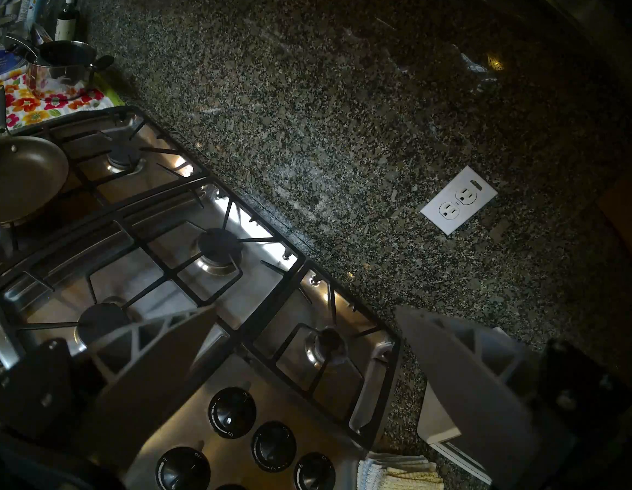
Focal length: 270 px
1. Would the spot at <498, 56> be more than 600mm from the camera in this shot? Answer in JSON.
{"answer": false}
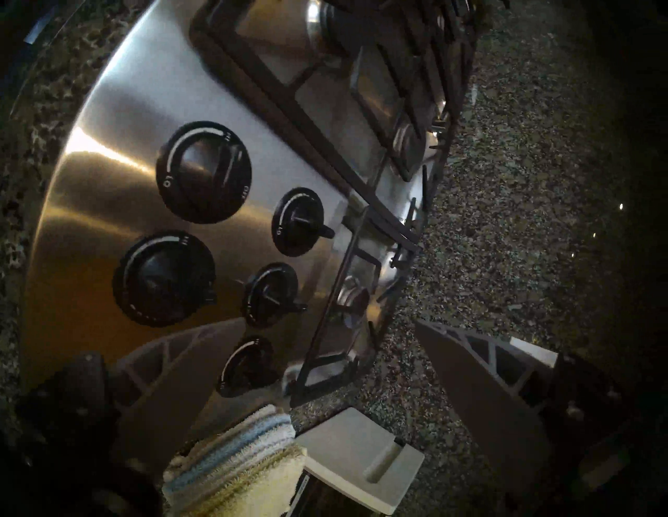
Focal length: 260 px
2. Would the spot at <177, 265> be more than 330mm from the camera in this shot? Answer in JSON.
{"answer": false}
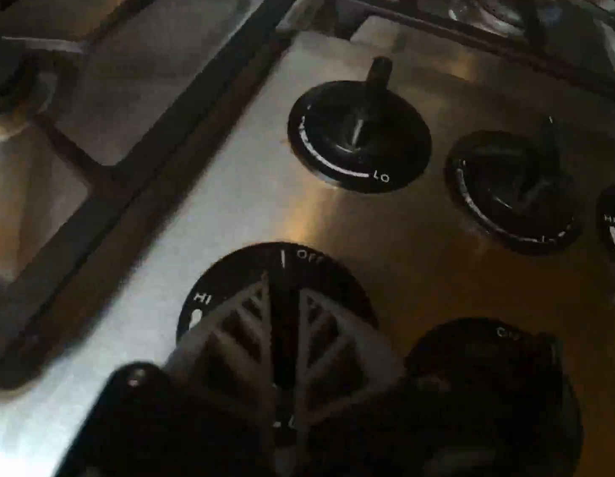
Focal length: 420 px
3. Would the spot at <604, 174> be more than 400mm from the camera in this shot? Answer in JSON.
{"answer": false}
